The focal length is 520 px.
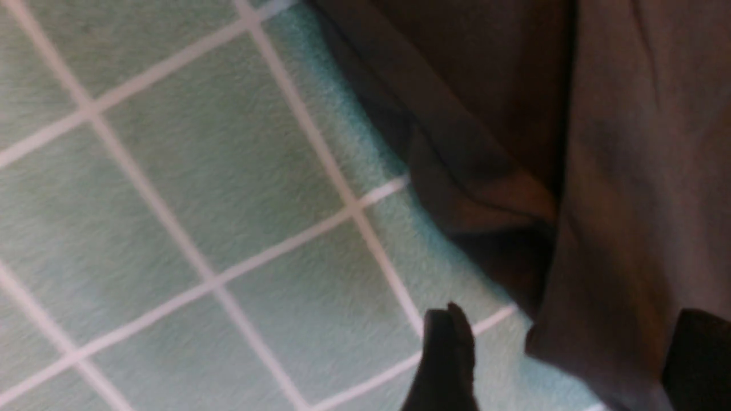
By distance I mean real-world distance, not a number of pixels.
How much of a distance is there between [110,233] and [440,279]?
92 mm

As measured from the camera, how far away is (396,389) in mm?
165

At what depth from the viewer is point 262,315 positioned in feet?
0.492

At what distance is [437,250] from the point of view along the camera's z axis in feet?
0.494

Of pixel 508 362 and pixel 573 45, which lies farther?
pixel 508 362

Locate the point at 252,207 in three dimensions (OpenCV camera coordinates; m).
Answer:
(-0.033, -0.002, 0.139)

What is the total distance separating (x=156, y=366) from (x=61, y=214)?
5.0 centimetres

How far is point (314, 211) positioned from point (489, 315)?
0.208 ft

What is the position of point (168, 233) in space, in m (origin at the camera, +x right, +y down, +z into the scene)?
(-0.055, 0.005, 0.139)

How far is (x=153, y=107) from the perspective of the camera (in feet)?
0.420

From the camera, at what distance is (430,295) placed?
155mm

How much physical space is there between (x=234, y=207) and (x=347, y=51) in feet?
0.166

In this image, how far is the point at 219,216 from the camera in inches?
5.48

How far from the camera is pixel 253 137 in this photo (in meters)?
0.134

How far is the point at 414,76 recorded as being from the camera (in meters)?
0.133

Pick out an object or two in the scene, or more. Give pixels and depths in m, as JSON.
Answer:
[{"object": "shirt", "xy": [628, 200], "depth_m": 0.147}]

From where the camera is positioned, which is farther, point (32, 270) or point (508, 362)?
point (508, 362)
